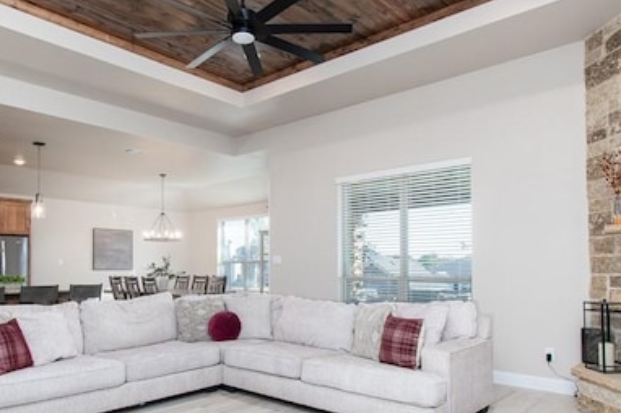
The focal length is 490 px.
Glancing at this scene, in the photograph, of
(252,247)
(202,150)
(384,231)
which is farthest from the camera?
(252,247)

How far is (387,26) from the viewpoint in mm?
4787

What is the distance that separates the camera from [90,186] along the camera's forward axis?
9.30 metres

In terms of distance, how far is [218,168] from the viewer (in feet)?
26.7

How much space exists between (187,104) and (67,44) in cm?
169

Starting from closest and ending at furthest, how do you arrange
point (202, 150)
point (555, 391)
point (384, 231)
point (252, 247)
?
point (555, 391) → point (384, 231) → point (202, 150) → point (252, 247)

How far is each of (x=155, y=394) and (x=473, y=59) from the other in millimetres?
4139

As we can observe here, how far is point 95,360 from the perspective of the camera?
12.0 ft

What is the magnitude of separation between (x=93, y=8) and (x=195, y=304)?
2749mm

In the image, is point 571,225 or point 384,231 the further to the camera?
point 384,231

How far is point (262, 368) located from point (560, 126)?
341 centimetres

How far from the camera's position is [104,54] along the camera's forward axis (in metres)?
4.69

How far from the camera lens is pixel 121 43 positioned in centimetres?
484

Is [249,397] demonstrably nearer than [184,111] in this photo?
Yes

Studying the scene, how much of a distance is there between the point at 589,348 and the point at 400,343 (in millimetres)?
1679

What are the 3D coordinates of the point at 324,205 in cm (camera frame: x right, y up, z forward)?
(17, -1, 636)

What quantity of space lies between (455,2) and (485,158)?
4.90 feet

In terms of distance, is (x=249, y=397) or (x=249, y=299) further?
(x=249, y=299)

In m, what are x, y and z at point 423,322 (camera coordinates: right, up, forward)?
(0.83, -0.87, 3.62)

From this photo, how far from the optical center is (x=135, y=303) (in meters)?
4.48

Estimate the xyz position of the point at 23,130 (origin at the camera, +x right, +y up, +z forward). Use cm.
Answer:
(-341, 88, 585)

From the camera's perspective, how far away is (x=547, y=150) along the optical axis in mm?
4674

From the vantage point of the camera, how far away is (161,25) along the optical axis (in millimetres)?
4636
